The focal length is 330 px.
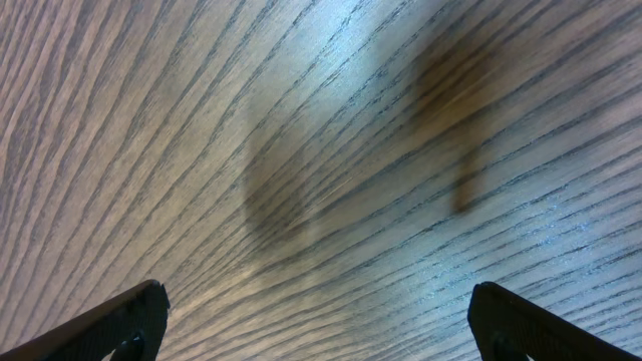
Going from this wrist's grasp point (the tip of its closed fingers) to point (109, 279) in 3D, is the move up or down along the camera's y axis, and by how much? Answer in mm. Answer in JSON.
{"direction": "down", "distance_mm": 22}

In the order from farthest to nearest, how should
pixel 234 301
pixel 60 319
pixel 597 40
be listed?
1. pixel 60 319
2. pixel 234 301
3. pixel 597 40

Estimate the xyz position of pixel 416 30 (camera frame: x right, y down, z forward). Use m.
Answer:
(0.030, -0.045, 0.098)

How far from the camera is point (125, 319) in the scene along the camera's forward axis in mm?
75

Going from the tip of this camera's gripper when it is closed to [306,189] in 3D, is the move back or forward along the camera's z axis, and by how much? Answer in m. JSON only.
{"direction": "forward", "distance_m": 0.033}

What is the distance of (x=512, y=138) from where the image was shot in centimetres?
10.2

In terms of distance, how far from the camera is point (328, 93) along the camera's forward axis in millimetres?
112

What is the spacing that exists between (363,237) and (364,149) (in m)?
0.036

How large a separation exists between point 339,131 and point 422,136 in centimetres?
2.8

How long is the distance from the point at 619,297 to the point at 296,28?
144 mm

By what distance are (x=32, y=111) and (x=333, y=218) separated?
0.487ft

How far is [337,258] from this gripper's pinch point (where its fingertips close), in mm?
42

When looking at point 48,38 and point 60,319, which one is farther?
point 60,319

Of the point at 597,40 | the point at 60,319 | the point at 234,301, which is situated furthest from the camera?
the point at 60,319

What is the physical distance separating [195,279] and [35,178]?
0.099 meters

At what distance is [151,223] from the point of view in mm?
157

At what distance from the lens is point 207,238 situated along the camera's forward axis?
0.151 m

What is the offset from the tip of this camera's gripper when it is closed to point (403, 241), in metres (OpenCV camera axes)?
(0.033, -0.011, 0.031)

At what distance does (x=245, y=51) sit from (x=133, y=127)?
2.48 inches

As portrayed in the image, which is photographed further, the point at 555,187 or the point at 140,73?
the point at 140,73

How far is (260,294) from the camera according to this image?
6.13 inches

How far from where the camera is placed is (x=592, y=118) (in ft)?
0.311

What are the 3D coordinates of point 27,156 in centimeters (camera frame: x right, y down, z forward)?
(-14.7, -1.1, 16.3)

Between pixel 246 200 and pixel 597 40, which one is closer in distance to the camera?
pixel 597 40

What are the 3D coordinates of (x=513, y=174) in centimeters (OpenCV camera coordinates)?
(6.4, -0.1, 10.6)

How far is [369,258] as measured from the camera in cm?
13.2

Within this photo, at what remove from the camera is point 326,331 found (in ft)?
0.504
